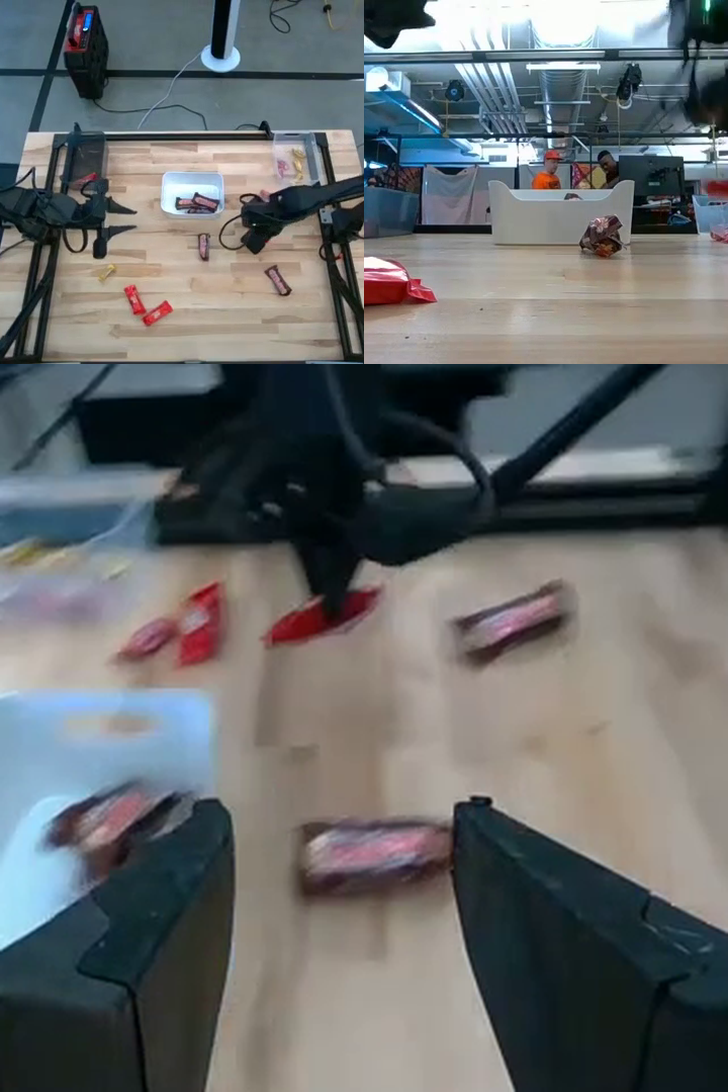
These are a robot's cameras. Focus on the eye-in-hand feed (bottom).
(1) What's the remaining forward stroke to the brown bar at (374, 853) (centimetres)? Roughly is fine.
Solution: 24
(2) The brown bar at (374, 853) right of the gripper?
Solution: Yes.
